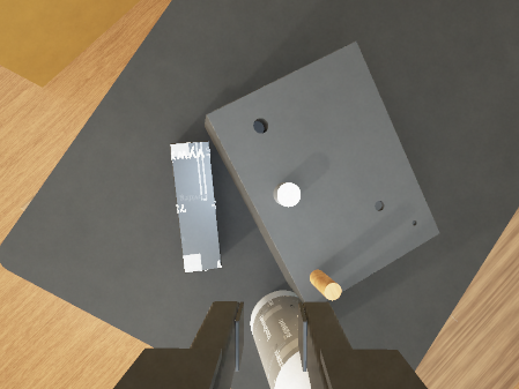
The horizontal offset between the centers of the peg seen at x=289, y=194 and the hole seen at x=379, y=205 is 78mm.
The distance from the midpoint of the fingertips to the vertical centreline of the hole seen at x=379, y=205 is 117mm.
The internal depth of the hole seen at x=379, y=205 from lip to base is 4mm.
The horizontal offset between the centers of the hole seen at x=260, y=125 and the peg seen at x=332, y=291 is 124mm.
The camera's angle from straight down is 10°.
